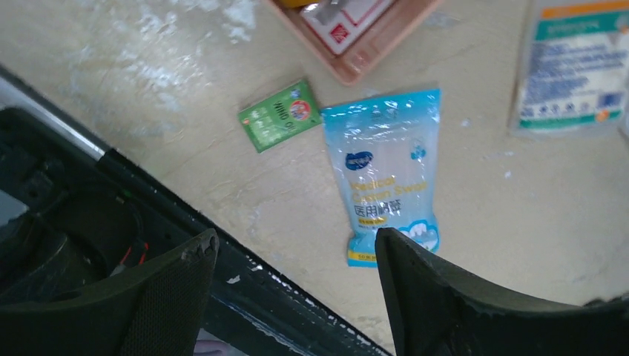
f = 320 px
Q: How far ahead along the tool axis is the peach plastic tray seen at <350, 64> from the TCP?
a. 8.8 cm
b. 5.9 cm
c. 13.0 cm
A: c
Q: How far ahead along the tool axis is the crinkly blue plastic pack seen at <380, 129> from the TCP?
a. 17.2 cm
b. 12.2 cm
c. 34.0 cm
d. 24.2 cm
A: b
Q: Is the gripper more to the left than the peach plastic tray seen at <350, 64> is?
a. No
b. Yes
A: b
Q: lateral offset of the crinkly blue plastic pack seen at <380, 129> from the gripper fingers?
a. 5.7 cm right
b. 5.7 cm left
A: a
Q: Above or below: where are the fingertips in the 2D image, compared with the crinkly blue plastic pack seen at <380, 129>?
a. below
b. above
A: a
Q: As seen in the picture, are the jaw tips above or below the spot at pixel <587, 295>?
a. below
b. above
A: b
